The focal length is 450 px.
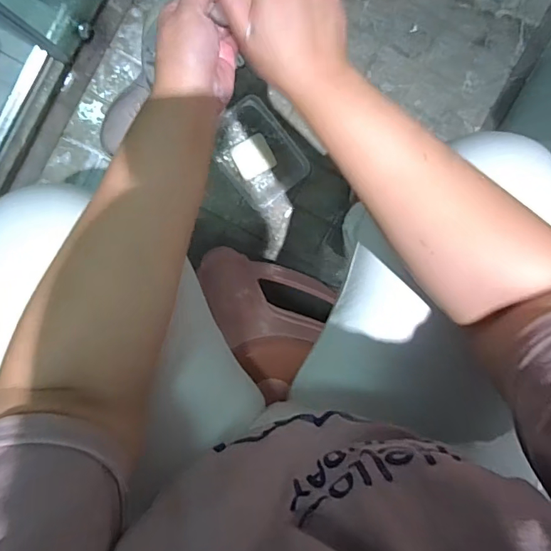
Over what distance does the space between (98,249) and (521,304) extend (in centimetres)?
29.0

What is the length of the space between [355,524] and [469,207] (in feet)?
0.710

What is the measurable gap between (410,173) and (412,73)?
0.673m

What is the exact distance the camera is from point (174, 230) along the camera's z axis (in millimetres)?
342

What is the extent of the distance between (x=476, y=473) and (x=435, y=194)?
0.177 meters

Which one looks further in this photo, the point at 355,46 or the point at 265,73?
the point at 355,46

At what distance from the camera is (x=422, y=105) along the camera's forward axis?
36.08 inches

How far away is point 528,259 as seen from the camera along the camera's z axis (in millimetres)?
323

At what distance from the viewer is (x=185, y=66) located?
32.4 cm

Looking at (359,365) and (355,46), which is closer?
(359,365)

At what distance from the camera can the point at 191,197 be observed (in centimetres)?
35.3

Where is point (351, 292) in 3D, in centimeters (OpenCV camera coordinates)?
(7.9, 1.1, 50.5)

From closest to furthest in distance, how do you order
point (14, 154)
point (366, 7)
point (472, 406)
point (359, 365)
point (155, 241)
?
point (155, 241) < point (472, 406) < point (359, 365) < point (14, 154) < point (366, 7)

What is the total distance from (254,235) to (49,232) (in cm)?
54.4

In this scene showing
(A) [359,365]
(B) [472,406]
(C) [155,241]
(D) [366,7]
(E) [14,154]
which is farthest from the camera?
(D) [366,7]

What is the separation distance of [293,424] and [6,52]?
0.807 m

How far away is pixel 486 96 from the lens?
92.6 cm

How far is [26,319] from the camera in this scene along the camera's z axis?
12.07 inches

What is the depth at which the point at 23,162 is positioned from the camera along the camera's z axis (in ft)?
2.596

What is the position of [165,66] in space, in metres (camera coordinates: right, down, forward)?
(-0.087, -0.166, 0.329)

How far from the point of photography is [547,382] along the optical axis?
28.5cm

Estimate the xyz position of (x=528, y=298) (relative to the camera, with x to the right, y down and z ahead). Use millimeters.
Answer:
(168, 10, 327)

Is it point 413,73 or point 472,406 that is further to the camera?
point 413,73
